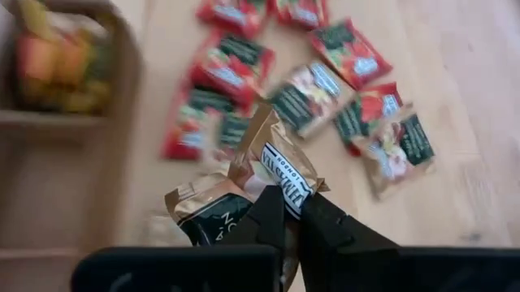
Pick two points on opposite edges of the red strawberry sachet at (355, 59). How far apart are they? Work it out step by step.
Real size: about 7.4 cm
Edge pixels: (327, 28), (373, 80)
Apparent size = sqrt((373 - 327)^2 + (80 - 28)^2) = 69 px
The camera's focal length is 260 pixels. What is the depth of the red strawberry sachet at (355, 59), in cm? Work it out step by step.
Distance = focal length * real size / apparent size = 260 * 7.4 / 69 = 27.9 cm
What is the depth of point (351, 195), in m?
0.220
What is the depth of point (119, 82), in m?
0.179
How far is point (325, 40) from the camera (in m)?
0.268
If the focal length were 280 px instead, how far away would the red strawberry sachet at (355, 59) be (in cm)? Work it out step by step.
Distance = focal length * real size / apparent size = 280 * 7.4 / 69 = 30.0 cm
